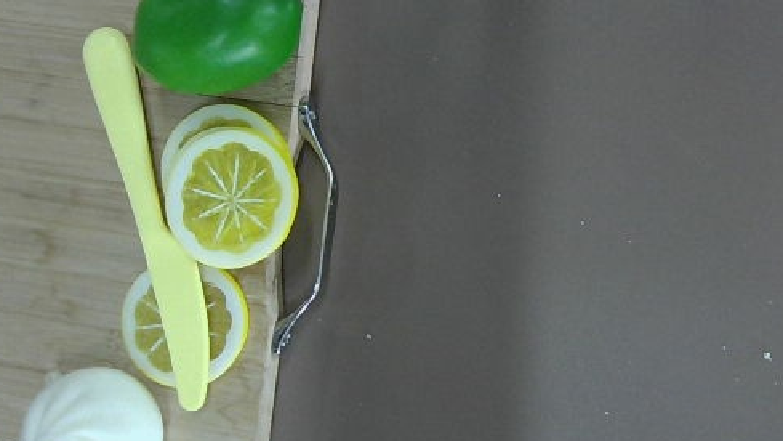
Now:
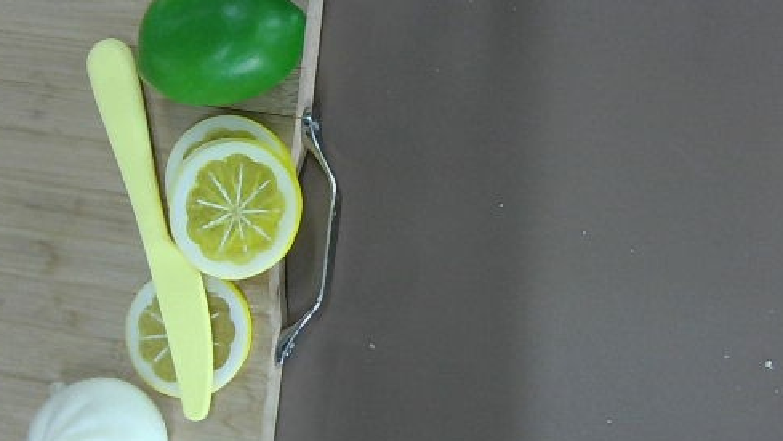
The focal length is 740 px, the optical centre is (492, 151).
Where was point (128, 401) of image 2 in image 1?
[124, 391]
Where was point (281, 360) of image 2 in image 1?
[277, 350]
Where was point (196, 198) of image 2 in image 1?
[191, 186]
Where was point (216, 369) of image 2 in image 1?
[213, 359]
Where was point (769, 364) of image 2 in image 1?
[768, 355]
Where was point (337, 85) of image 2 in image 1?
[334, 75]
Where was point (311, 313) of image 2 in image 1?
[307, 303]
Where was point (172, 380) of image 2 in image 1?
[168, 370]
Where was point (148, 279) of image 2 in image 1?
[143, 269]
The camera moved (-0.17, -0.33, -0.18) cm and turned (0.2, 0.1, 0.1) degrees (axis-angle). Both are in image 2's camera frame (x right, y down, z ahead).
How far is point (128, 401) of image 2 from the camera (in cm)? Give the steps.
Match in image 1: (124, 391)
Lens distortion: small
Without the rotation = (124, 391) rotated by (-0.2, -0.1, -0.1) degrees = (122, 395)
Disparity in x = 122 - 128 = -6 px, too small to triangulate
Depth: about 32.3 cm
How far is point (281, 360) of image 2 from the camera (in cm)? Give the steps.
Match in image 1: (277, 350)
Lens distortion: small
Without the rotation = (277, 350) rotated by (-0.2, -0.1, -0.1) degrees = (276, 353)
Disparity in y = 353 - 360 = -7 px, too small to triangulate
Depth: about 33.7 cm
